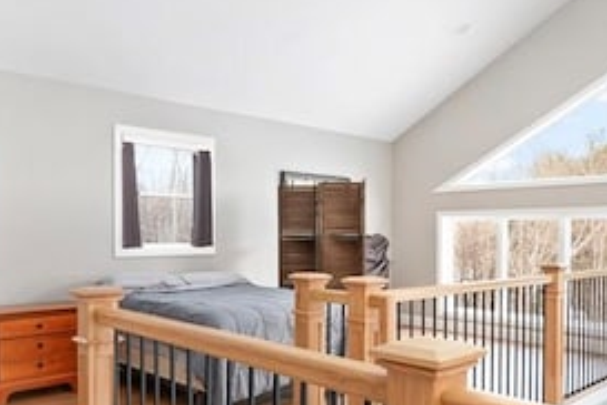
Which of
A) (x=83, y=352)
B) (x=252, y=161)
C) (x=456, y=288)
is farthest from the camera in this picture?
(x=252, y=161)

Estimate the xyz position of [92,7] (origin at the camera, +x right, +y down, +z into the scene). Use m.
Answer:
(-1.48, -1.38, 4.54)

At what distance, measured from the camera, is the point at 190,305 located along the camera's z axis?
4356 millimetres

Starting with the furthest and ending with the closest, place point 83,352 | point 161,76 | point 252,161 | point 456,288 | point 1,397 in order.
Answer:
point 252,161
point 161,76
point 1,397
point 456,288
point 83,352

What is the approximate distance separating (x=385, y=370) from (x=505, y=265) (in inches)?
235

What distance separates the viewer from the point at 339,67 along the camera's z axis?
6.06 metres

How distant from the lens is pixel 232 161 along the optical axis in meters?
6.48

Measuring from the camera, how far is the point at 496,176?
6963 mm

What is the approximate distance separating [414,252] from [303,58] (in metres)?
3.03

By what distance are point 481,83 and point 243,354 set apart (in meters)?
5.96

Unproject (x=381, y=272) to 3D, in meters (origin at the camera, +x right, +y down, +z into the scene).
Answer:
(0.90, 0.77, 7.19)

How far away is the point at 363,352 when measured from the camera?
9.89ft

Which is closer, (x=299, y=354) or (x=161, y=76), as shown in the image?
(x=299, y=354)

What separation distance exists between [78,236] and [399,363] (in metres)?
4.60

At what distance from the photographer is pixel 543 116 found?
6485 millimetres

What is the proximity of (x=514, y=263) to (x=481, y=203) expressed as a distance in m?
0.74

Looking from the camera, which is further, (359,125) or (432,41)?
(359,125)

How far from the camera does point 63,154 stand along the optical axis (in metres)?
5.27

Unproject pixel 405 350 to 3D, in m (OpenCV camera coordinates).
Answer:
(0.20, 0.29, 1.25)

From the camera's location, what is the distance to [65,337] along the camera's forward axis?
478 centimetres

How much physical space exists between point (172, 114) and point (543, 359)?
3791 millimetres

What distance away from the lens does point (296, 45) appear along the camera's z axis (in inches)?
219

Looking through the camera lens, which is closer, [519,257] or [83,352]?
[83,352]
